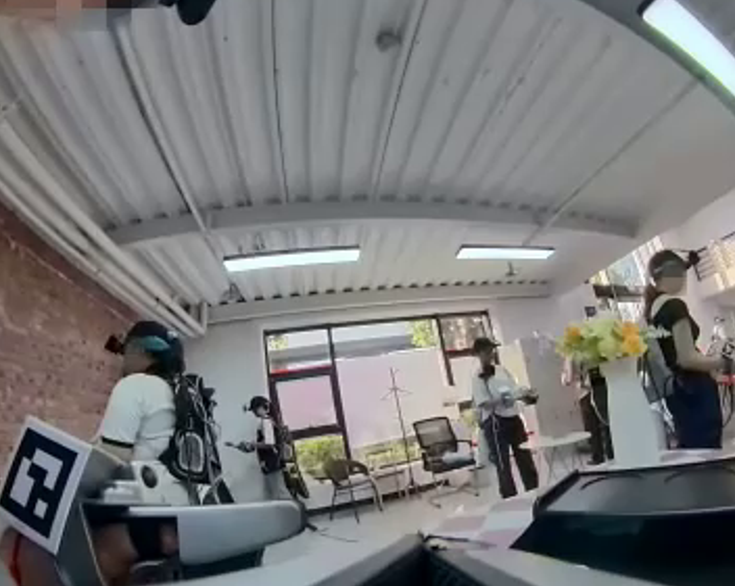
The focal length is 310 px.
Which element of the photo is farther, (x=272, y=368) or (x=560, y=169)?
(x=272, y=368)

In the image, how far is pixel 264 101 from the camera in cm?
193.1

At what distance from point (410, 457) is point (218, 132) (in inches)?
158.16

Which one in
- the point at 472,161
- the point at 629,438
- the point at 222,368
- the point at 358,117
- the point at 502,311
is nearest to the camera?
the point at 629,438

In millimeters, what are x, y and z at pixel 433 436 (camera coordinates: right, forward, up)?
(765, 3434, -1706)

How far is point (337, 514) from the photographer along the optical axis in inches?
124.05

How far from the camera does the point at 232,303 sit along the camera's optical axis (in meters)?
4.416

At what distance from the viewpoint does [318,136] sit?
2.252 meters

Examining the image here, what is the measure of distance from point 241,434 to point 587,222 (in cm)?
510.2

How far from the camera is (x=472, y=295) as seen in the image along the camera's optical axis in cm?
479.6

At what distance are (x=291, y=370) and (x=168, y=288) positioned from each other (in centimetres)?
193.0

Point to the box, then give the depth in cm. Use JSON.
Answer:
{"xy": [673, 530], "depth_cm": 14.3}

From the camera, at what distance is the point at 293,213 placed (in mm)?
2800

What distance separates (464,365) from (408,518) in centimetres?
246.4

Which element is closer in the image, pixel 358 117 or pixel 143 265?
pixel 358 117

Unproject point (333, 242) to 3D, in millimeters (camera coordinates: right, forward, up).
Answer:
(-371, 3518, 542)

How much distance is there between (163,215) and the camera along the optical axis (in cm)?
266.8

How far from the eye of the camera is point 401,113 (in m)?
2.134
